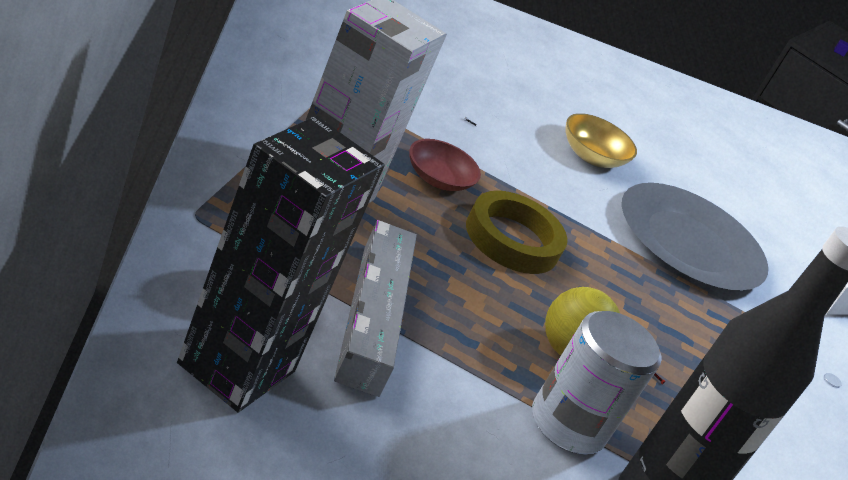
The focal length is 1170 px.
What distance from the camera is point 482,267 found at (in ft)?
3.895

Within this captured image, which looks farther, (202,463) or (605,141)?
(605,141)

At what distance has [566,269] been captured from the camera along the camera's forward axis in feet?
4.073

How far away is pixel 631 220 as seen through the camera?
1.345 m

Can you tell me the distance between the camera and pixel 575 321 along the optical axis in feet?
3.534

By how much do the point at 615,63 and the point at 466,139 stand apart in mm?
430

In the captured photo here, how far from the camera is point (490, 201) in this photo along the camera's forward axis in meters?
1.243

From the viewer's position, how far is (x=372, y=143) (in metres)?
1.099

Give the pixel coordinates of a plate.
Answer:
[695,236]

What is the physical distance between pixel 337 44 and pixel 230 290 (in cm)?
30.6

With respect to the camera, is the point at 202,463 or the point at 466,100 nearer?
the point at 202,463

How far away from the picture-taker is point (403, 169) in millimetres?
1275

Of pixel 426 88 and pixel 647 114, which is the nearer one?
pixel 426 88

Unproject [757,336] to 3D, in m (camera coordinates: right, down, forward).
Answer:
(0.251, 0.073, 0.884)

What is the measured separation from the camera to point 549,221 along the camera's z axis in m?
1.256

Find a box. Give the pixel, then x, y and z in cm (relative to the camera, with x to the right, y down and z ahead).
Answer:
(376, 76), at (-4.3, -14.9, 106.9)

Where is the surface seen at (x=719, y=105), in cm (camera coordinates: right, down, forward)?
(43.7, -19.9, 173.7)

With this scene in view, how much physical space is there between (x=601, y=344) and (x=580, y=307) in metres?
0.115

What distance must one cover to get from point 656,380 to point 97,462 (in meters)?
0.559
